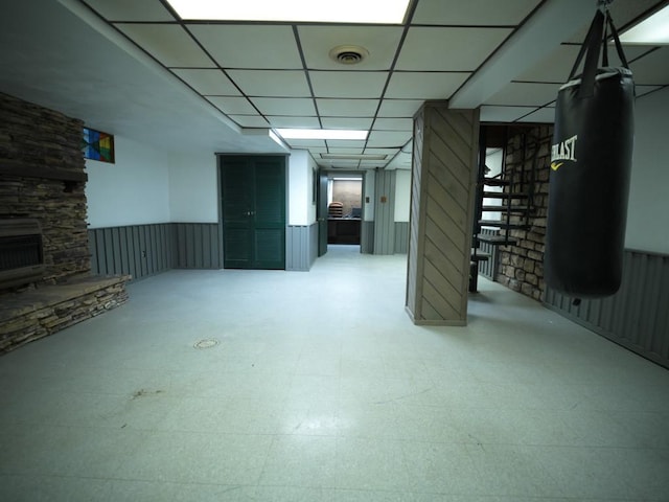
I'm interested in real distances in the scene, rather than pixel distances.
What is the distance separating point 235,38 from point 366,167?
668cm

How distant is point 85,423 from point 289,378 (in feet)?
4.09

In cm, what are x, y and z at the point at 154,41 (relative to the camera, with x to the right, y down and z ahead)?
(-128, -148, 224)

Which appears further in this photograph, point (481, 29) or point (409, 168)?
point (409, 168)

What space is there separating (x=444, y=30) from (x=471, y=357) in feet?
8.30

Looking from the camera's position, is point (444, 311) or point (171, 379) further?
point (444, 311)

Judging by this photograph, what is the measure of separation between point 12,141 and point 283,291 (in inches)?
137

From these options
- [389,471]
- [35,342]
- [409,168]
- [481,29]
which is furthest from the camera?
[409,168]

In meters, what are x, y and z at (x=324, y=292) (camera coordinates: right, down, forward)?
(-0.15, 0.64, 4.87)

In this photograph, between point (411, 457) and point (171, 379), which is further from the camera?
point (171, 379)

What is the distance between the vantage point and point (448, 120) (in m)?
3.31

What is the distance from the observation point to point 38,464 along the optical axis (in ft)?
5.12

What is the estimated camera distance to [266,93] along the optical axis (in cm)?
321

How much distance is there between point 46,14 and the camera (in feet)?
5.94

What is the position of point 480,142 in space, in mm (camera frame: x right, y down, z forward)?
(2054, -1524, 4449)

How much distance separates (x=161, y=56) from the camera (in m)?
2.47

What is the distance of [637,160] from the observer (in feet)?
10.2

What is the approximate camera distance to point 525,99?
3145mm

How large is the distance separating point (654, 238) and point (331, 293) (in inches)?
143

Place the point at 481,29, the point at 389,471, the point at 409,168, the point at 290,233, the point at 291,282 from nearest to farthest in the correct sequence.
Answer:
the point at 389,471 < the point at 481,29 < the point at 291,282 < the point at 290,233 < the point at 409,168

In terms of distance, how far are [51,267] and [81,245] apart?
0.49 meters

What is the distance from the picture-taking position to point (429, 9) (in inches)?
71.7

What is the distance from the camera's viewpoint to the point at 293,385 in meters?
2.30
